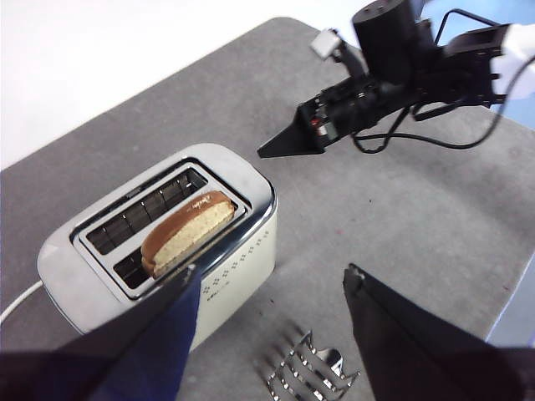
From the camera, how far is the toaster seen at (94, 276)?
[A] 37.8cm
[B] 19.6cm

A

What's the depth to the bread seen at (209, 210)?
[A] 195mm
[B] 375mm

B

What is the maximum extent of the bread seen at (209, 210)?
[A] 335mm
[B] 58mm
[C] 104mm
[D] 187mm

C

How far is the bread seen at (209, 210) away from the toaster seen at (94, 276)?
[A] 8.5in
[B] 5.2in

B

